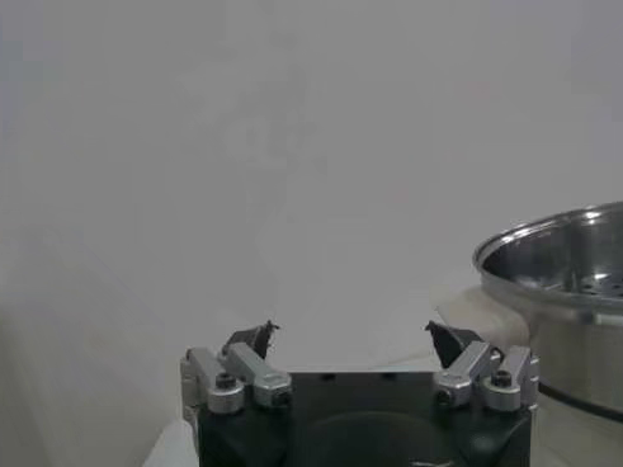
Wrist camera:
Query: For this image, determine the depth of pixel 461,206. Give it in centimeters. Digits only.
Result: 62.4
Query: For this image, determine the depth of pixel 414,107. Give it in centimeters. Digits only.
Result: 59.9
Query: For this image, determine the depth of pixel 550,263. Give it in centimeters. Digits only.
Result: 40.0
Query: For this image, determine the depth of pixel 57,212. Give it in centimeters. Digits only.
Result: 60.4
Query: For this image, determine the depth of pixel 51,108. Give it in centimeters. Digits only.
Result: 58.2
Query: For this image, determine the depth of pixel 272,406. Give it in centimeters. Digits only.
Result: 14.5
